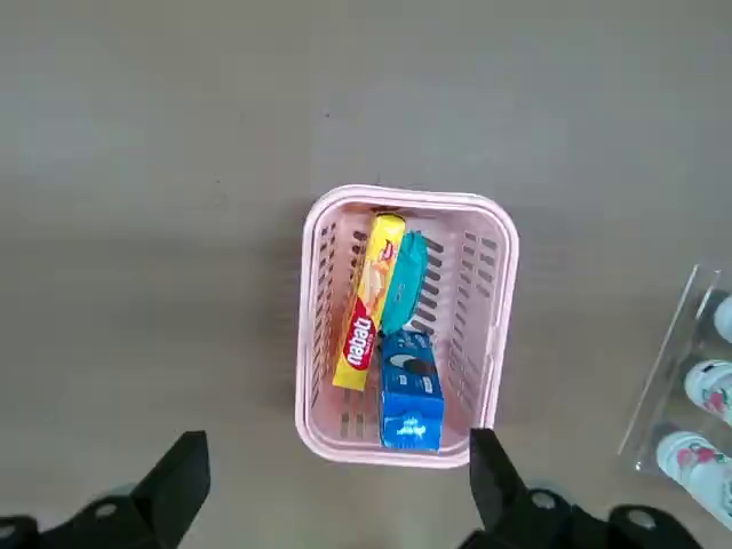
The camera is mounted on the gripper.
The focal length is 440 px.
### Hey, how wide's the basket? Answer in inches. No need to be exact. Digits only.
8

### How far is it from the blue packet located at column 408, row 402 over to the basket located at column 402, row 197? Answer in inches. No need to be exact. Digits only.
7

